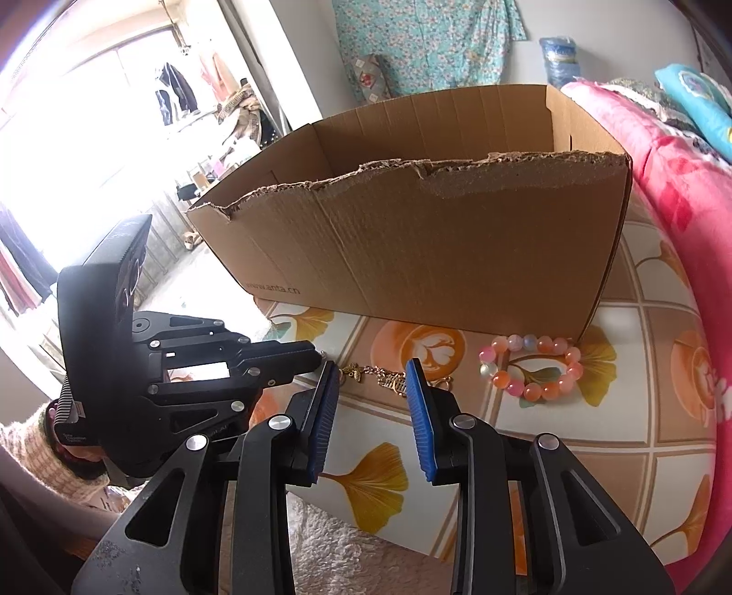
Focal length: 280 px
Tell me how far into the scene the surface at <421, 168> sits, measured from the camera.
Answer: 3.8 inches.
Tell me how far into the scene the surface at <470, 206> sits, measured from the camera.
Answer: 4.0 inches.
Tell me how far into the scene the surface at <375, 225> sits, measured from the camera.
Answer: 5.2 inches.
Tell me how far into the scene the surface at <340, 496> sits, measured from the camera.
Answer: 4.9 inches.
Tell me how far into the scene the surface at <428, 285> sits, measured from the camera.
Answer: 6.0 inches.
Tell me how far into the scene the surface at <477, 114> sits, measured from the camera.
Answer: 9.2 inches.
